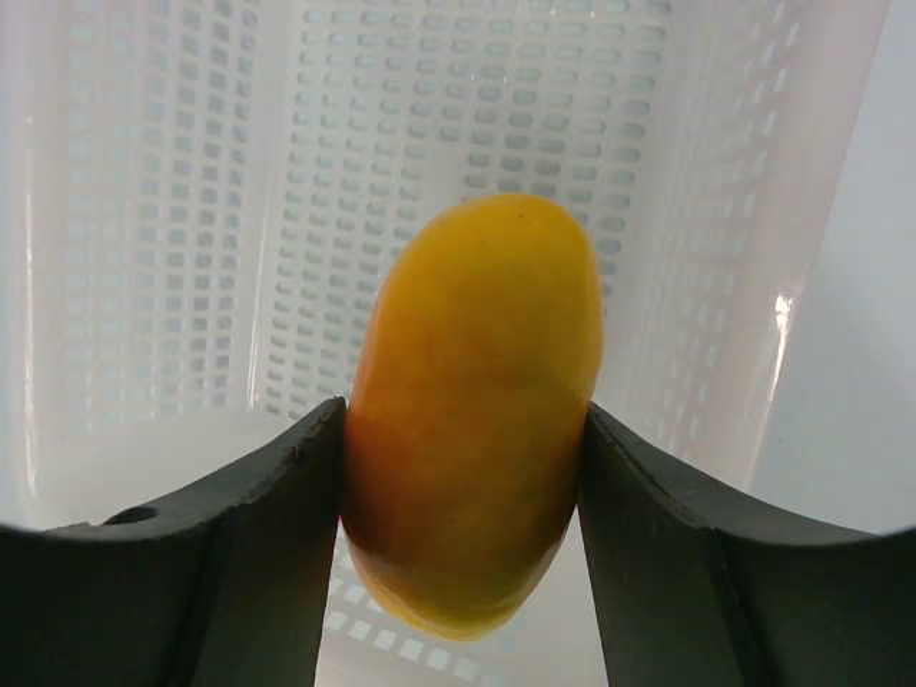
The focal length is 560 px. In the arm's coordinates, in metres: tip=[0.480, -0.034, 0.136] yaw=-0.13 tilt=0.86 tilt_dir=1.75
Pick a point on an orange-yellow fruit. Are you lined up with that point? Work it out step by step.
Orange-yellow fruit: at (481, 358)
Going straight down, the gripper lands at: (460, 405)
Error right in the picture ≈ 0.015 m
Error up in the picture ≈ 0.017 m
Picture right, in the arm's axes = (cos(yaw), sin(yaw)) = (cos(-0.13), sin(-0.13)) = (0.992, -0.130)
Picture up, in the arm's axes = (-sin(yaw), cos(yaw)) = (0.130, 0.992)
Move = error right * picture right + error up * picture up = 0.015 * (0.992, -0.130) + 0.017 * (0.130, 0.992) = (0.017, 0.015) m
New position = tip + move = (0.480, -0.034) + (0.017, 0.015) = (0.497, -0.019) m
Length of the move = sqrt(0.017^2 + 0.015^2) = 0.023 m
Lined up (within 0.02 m)? 0.023 >= 0.02, so no
